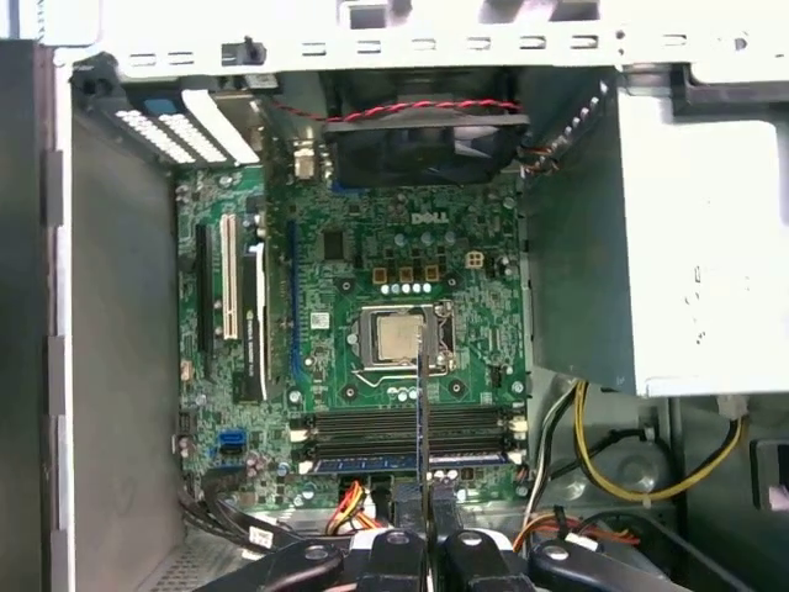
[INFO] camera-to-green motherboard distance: 34.6 cm
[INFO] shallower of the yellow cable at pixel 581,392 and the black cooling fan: The black cooling fan
